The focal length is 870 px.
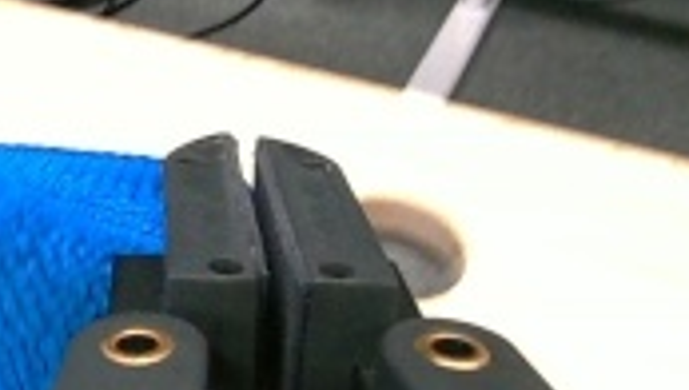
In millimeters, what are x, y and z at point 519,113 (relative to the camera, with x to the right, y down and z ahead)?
(263, -128, 1423)

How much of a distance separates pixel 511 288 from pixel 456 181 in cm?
5.1

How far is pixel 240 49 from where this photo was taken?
58.18 inches

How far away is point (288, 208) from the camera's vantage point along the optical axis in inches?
3.66

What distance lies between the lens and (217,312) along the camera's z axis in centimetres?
7.9

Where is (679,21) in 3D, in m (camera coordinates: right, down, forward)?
(0.578, -0.308, 1.669)

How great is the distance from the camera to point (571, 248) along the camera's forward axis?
30.8 cm

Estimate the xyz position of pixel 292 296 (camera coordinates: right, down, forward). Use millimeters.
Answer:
(-5, 9, 80)

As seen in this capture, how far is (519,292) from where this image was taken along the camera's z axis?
29.1 centimetres

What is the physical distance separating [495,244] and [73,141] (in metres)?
0.16

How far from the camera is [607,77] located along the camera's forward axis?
1.52 meters

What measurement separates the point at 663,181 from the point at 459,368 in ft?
0.94

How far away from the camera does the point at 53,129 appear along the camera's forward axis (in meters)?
0.32

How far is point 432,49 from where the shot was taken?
148.0 cm

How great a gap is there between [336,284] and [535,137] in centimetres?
28.1

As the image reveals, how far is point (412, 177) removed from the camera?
0.33m
